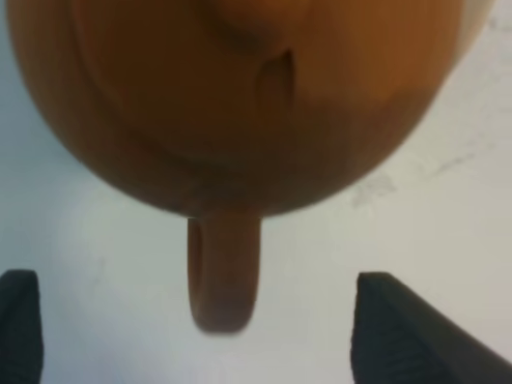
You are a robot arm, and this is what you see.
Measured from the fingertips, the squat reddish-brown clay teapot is 5 centimetres away.
